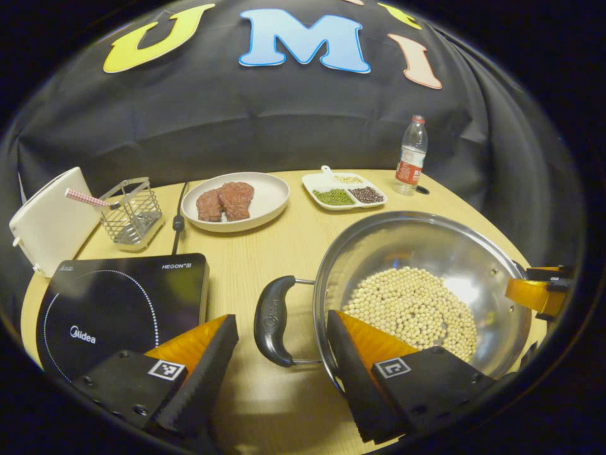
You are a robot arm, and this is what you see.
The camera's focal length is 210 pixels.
**Question:** What's the difference between how far pixel (248, 150) is and how far pixel (240, 348) is from the camera, in mm?
**Answer:** roughly 323mm

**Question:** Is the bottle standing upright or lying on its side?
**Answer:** The bottle is standing upright.

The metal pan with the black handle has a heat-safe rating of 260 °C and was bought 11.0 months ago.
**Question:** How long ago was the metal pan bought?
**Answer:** The metal pan was bought 11.0 months ago.

**Question:** Estimate the distance that separates the cooktop near (120, 307) and the pot near (429, 253). I need it in mm.
**Answer:** roughly 382mm

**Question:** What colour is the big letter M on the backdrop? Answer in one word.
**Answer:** Blue

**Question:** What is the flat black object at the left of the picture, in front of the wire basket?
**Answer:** an induction cooktop

